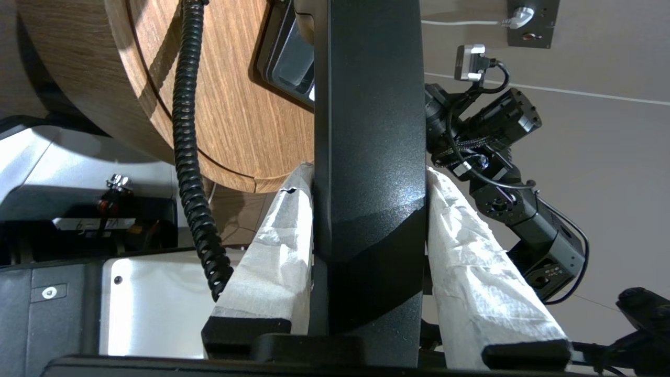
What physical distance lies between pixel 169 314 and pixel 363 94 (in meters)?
0.46

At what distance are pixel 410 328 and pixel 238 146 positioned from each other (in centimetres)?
29.9

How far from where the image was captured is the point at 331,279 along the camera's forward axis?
0.10 m

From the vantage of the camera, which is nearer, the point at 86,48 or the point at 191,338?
the point at 86,48

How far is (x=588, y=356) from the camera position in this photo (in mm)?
300

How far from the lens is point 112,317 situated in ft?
1.31

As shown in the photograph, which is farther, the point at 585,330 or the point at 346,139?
the point at 585,330

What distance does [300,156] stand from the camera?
450 millimetres

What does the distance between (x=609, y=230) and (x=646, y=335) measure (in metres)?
0.67

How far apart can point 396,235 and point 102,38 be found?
0.865 ft

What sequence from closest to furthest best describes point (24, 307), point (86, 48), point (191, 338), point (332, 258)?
point (332, 258), point (86, 48), point (24, 307), point (191, 338)

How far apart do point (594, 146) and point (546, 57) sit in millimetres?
248

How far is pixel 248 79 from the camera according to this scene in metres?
0.34

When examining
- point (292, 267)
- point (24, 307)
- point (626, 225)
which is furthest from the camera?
point (626, 225)

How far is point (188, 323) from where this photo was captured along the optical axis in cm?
46.3

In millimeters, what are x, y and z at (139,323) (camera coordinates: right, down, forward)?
(-241, 166, 420)

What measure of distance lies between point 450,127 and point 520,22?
0.42 metres

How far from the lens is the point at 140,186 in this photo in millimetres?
631

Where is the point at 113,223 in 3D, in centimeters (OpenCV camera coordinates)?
(-38.9, 6.1, 60.2)

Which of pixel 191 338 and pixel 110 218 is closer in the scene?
pixel 191 338

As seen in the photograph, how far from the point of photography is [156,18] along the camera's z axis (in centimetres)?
26.2

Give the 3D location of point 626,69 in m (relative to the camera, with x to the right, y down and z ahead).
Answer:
(0.620, -0.252, 0.726)

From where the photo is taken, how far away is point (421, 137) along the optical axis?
4.03 inches
